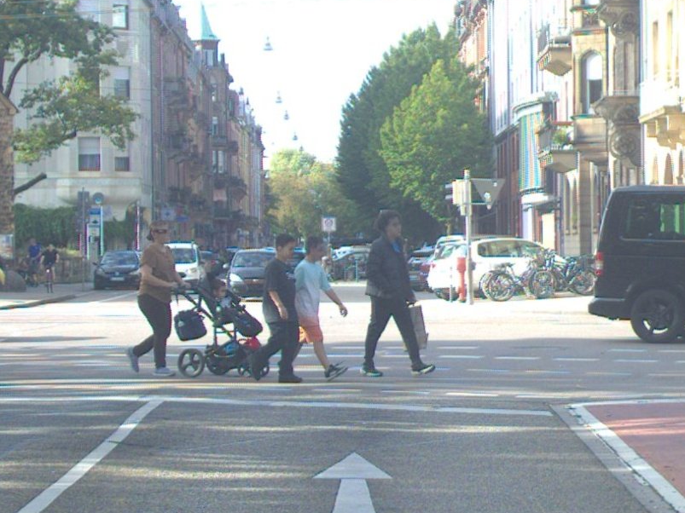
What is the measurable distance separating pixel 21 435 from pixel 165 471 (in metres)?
3.31

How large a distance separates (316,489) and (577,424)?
5670 mm

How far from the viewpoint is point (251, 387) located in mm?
26364

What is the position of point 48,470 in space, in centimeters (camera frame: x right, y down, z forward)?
(-181, 131, 1809)

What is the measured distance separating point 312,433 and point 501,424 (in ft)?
6.04

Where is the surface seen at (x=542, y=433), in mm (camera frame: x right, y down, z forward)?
(1470, 1293, 21488)

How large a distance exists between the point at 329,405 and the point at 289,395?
1.15 m

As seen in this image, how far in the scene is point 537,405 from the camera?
24.3m

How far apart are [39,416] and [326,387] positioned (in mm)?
4334

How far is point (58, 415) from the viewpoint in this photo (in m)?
22.8

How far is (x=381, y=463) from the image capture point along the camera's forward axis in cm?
1894

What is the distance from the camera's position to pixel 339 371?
29.0 m

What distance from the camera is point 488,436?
21025mm

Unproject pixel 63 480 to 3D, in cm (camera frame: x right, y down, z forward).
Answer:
(-164, 131, 1733)

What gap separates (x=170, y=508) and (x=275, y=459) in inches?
127

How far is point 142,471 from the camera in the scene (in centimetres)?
1809

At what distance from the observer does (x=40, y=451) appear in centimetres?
1943

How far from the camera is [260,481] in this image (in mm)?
17521
